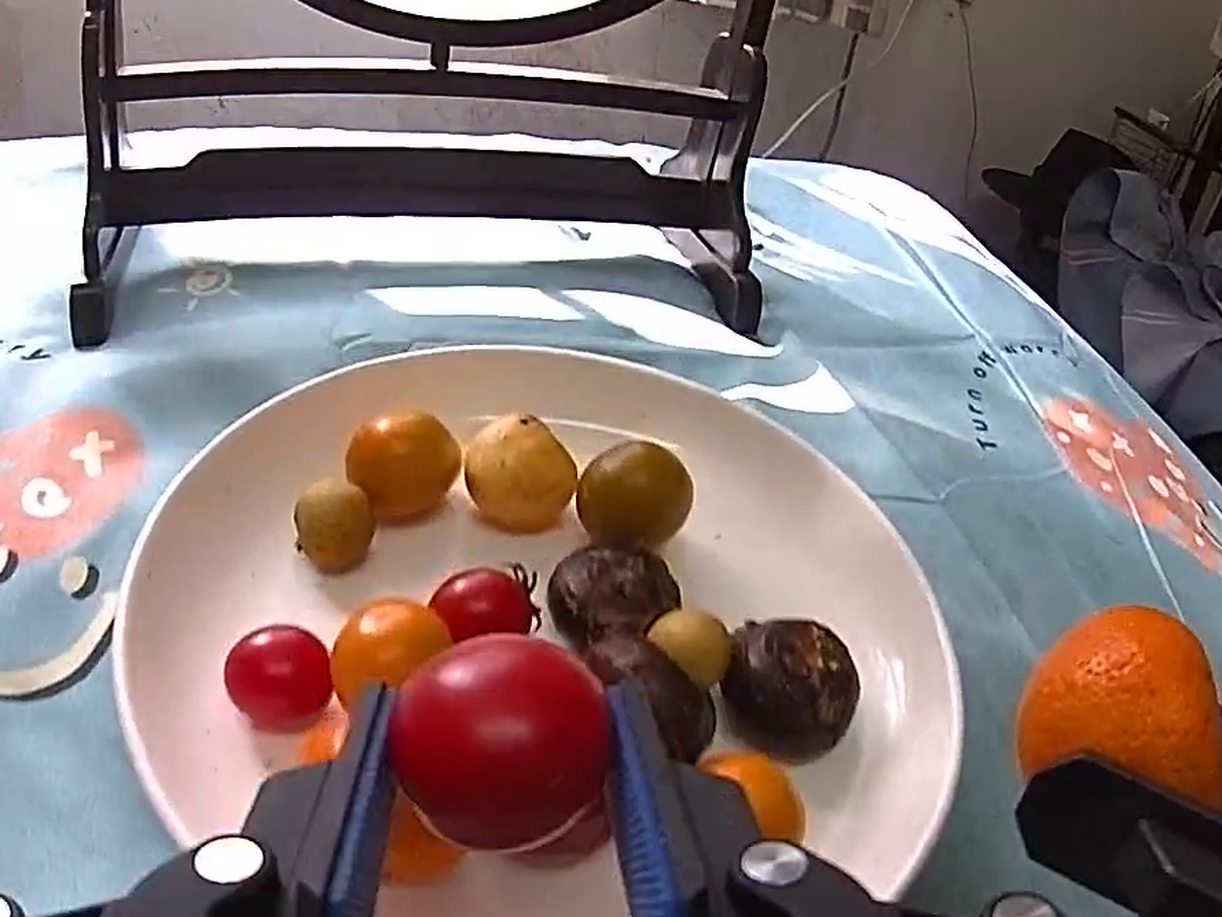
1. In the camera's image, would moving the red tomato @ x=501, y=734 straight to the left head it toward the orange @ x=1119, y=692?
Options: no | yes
no
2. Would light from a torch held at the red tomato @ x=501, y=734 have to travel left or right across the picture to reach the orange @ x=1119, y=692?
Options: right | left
right
